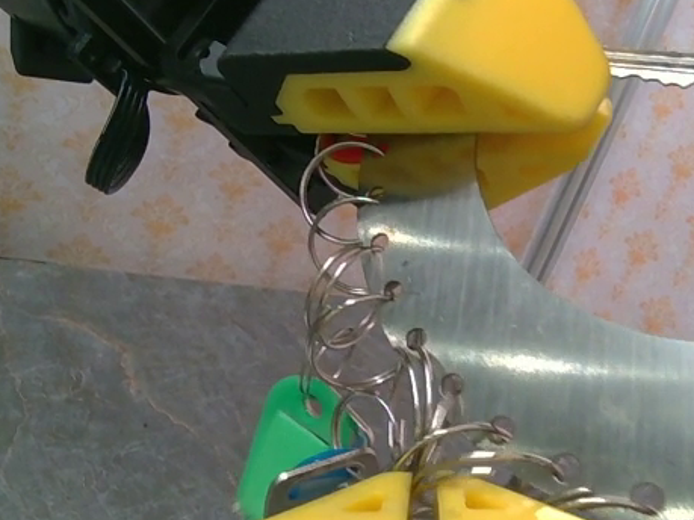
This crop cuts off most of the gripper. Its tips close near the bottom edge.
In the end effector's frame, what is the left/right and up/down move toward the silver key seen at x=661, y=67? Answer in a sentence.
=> To center the silver key seen at x=661, y=67 on the tool axis, the gripper moves 4.6cm right and 5.9cm up.
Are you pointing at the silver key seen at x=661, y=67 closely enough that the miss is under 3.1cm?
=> No
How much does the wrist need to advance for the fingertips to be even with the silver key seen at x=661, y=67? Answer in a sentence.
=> The gripper's remaining advance to be level with the silver key seen at x=661, y=67 is 5.4cm.
